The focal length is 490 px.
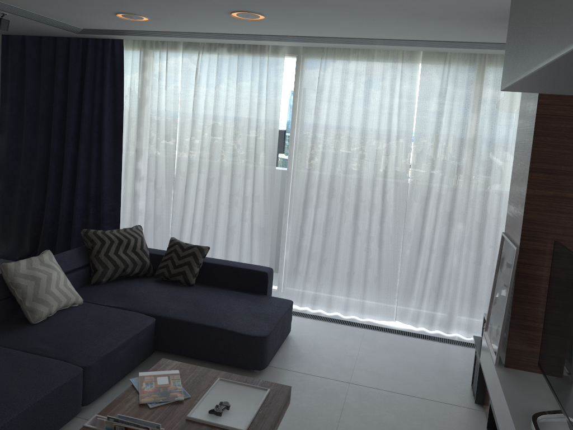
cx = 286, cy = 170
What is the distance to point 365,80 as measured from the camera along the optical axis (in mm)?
4595

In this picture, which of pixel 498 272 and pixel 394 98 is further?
pixel 394 98

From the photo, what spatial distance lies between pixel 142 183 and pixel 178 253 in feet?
4.11

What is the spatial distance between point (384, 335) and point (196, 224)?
7.18ft

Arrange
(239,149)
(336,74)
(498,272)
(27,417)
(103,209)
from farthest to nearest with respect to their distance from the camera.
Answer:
(103,209) > (239,149) > (336,74) > (498,272) > (27,417)

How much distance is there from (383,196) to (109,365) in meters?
2.69

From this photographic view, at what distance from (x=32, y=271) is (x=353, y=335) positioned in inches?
104

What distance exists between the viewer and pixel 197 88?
16.6 feet

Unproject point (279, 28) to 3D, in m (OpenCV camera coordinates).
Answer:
(-0.06, -1.13, 3.94)

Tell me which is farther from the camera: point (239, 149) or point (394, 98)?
point (239, 149)

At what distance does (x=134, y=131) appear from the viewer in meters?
5.37

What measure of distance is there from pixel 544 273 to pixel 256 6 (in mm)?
2391

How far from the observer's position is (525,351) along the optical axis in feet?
9.25

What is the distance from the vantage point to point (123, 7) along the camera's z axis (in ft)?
11.9

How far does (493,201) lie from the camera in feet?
14.5

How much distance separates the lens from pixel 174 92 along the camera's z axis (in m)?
5.16

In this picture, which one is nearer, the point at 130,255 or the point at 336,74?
the point at 130,255

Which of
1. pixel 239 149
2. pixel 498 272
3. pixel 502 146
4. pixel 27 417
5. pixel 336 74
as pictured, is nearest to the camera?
pixel 27 417

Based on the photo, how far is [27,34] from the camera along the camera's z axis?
5399 mm

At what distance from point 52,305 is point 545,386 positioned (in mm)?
3134

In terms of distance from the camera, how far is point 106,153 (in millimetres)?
5336

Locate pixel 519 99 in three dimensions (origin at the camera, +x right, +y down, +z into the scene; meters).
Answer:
(2.02, -0.62, 4.29)

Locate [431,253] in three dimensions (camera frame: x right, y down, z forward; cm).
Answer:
(134, 76, 454)
